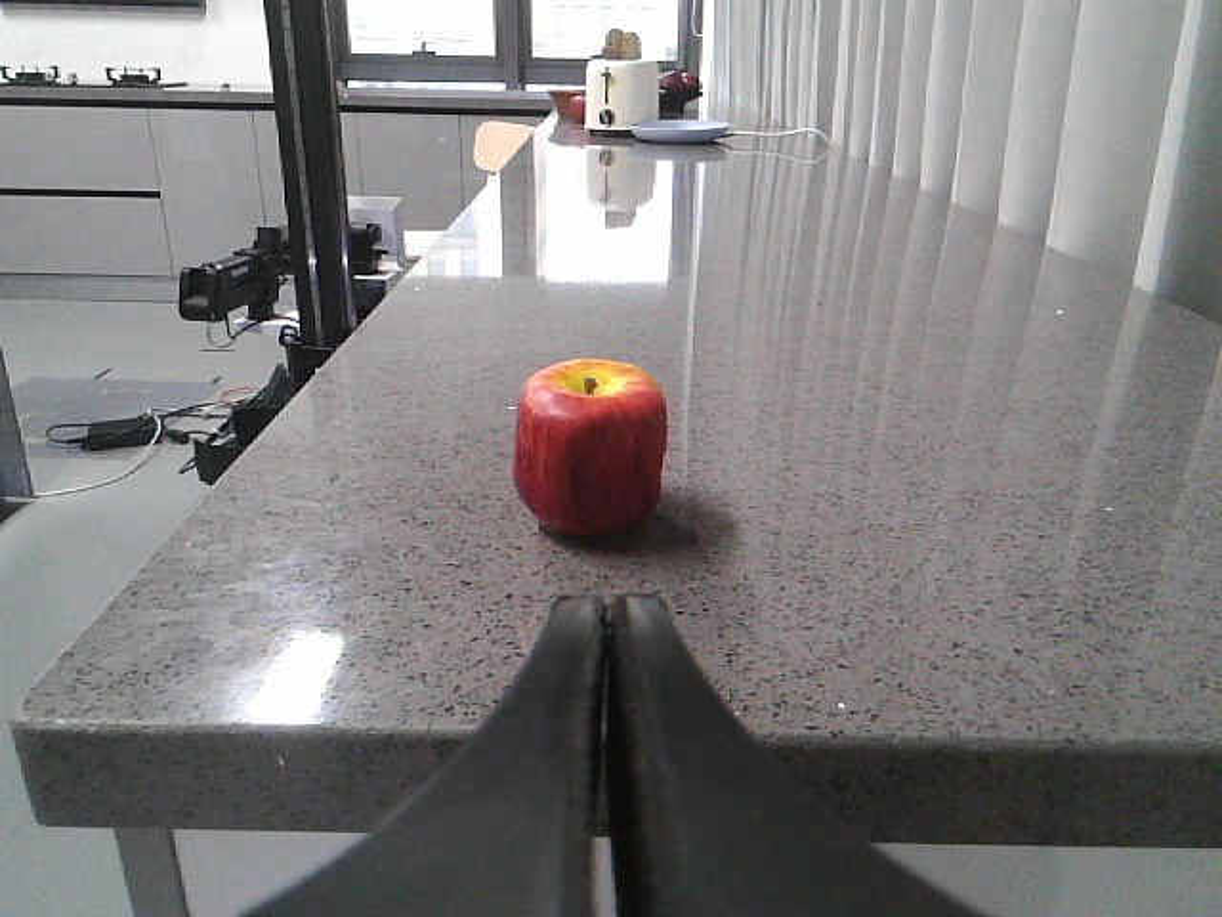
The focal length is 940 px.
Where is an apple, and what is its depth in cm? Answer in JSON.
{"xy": [589, 446], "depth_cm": 36.4}
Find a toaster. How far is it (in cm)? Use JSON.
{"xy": [625, 90], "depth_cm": 222.9}
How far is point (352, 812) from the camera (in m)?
0.29
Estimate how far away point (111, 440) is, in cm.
268.9
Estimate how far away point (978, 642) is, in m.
0.33
